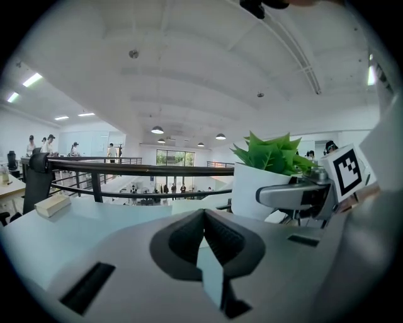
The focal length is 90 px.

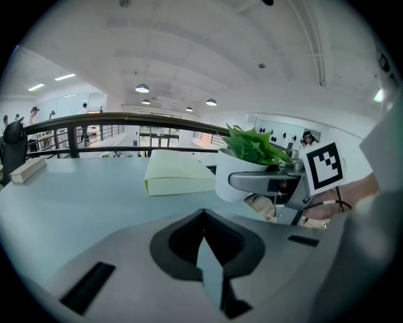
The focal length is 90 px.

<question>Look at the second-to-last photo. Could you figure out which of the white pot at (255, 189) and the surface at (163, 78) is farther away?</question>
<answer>the surface at (163, 78)</answer>
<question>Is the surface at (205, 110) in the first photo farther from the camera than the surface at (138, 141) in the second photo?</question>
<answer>no</answer>
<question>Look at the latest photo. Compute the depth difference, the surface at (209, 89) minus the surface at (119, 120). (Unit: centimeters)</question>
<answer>404 cm</answer>
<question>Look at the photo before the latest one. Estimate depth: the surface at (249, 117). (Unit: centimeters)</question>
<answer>418 cm</answer>
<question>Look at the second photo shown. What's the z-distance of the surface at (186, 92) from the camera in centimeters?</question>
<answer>504 cm</answer>
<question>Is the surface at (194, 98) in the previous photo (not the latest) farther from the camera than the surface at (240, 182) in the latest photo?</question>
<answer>yes</answer>
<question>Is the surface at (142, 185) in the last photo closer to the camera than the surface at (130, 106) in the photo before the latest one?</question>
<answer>yes</answer>
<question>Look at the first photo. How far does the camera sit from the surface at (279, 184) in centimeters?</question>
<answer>11 cm</answer>
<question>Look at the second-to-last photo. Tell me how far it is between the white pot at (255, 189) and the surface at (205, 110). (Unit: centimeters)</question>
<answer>474 cm</answer>
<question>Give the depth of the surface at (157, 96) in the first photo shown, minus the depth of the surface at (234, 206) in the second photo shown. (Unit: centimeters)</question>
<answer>295 cm</answer>
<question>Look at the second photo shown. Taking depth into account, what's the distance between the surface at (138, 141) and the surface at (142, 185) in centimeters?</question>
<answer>736 cm</answer>
